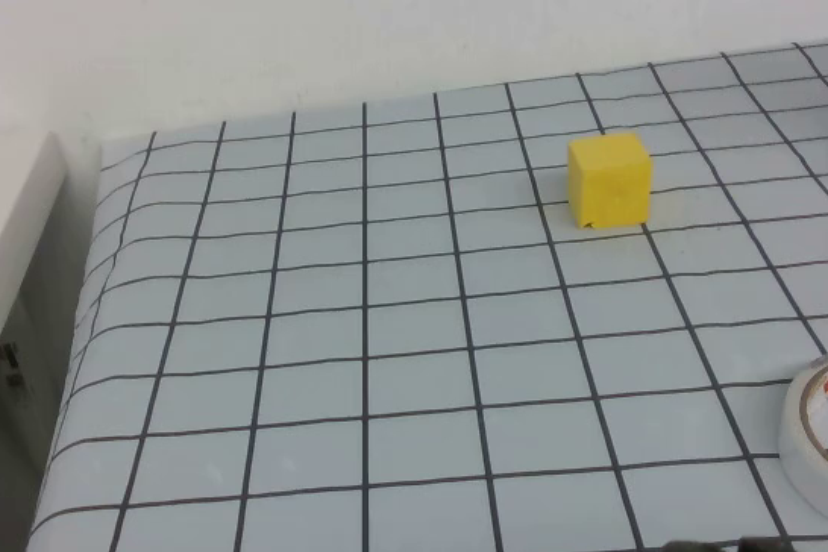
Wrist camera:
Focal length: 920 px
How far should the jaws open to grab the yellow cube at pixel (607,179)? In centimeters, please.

About 4.1 centimeters across.

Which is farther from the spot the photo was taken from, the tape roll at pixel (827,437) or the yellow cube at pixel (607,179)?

It would be the yellow cube.

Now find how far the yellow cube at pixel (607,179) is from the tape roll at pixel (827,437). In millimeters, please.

My estimate is 177 millimeters.

